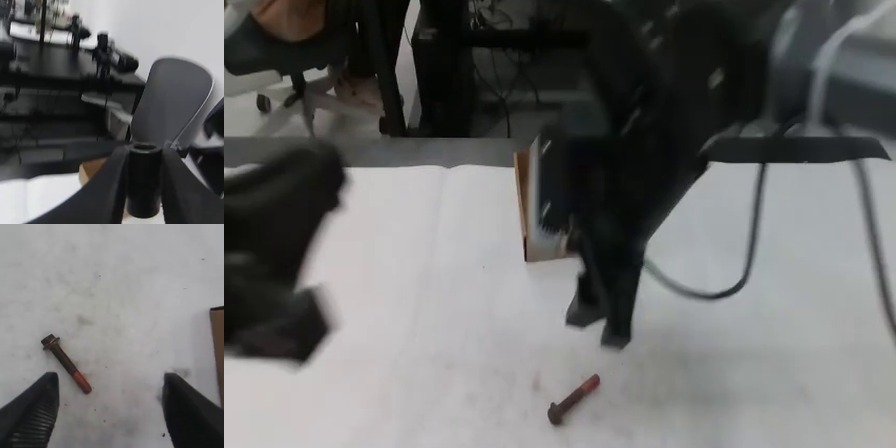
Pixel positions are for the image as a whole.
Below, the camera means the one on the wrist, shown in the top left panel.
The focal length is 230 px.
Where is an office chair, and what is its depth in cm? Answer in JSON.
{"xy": [171, 101], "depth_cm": 115.4}
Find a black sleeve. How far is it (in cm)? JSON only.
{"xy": [142, 182], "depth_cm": 10.5}
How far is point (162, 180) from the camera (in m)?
0.107
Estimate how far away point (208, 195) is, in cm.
7.5
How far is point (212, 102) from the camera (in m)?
1.075
